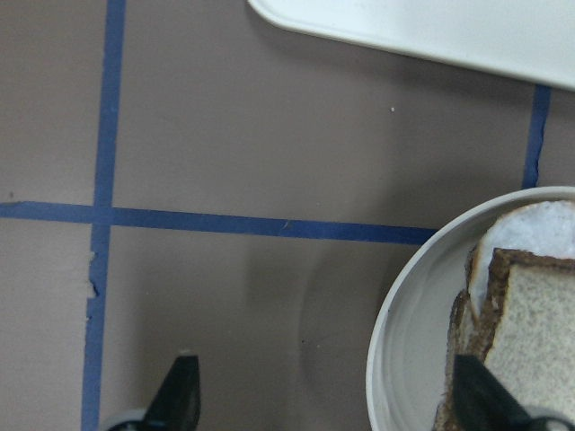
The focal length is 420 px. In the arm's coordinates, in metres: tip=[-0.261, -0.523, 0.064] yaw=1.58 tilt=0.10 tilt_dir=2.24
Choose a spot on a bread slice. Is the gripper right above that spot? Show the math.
Bread slice: at (522, 336)
Spot straight below the gripper: (301, 310)
Error right in the picture ≈ 0.104 m
Error up in the picture ≈ -0.005 m
Picture right, in the arm's axes = (cos(yaw), sin(yaw)) = (cos(1.58), sin(1.58)) = (-0.009, 1.000)
Picture up, in the arm's axes = (-sin(yaw), cos(yaw)) = (-1.000, -0.009)
Move = error right × picture right + error up × picture up = 0.104 × (-0.009, 1.000) + (-0.005) × (-1.000, -0.009) = (0.004, 0.104) m
Target = tip + move = (-0.261, -0.523) + (0.004, 0.104) = (-0.257, -0.419) m
Distance to move = √(0.004² + 0.104²) = 0.104 m
Lined up (within 0.02 m)? 0.104 ≥ 0.02, so no
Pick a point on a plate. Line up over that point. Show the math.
Plate: at (408, 346)
Spot straight below the gripper: (301, 310)
Error right in the picture ≈ 0.060 m
Error up in the picture ≈ -0.022 m
Picture right, in the arm's axes = (cos(yaw), sin(yaw)) = (cos(1.58), sin(1.58)) = (-0.009, 1.000)
Picture up, in the arm's axes = (-sin(yaw), cos(yaw)) = (-1.000, -0.009)
Move = error right × picture right + error up × picture up = 0.060 × (-0.009, 1.000) + (-0.022) × (-1.000, -0.009) = (0.021, 0.060) m
Target = tip + move = (-0.261, -0.523) + (0.021, 0.060) = (-0.240, -0.463) m
Distance to move = √(0.021² + 0.060²) = 0.064 m
Already lined up (within 0.02 m)? 0.064 ≥ 0.02, so no
